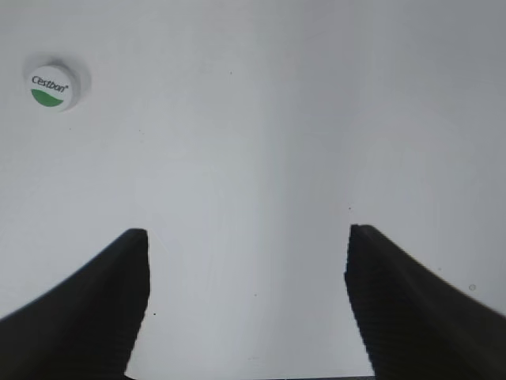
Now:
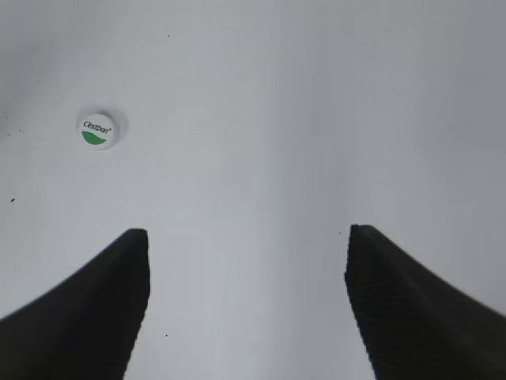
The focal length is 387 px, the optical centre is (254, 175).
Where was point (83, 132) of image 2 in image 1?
[32, 90]
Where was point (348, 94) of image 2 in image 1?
[376, 43]
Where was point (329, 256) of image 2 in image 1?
[336, 238]
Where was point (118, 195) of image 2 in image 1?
[86, 166]
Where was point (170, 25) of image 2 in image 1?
out of view
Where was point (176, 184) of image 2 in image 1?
[157, 155]
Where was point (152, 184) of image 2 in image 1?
[128, 154]
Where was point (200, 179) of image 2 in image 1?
[186, 149]
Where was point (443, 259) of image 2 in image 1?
[465, 241]
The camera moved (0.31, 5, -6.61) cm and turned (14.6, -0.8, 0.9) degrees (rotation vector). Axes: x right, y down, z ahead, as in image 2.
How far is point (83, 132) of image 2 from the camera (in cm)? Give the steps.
Match in image 1: (32, 90)
Lens distortion: small
Without the rotation = (32, 90) rotated by (-14.6, 0.8, -0.9) degrees = (43, 194)
Disparity in y = 194 - 132 = 62 px
Pixels from centre = 194 - 175 = 19 px
Depth = (focal length · move down - pixels from centre · move ahead) / disparity = (387 · 5 - 19 · (-6.61)) / 62 = (1935 - (-125.59)) / 62 = 2060.59 / 62 = 33.2 cm
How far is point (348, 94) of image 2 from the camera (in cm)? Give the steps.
Match in image 1: (376, 43)
Lens distortion: small
Without the rotation = (376, 43) rotated by (-14.6, 0.8, -0.9) degrees = (374, 144)
Disparity in y = 144 - 94 = 50 px
Pixels from centre = 144 - 175 = -31 px
Depth = (focal length · move down - pixels from centre · move ahead) / disparity = (387 · 5 - (-31) · (-6.61)) / 50 = (1935 - 204.91) / 50 = 1730.09 / 50 = 34.6 cm
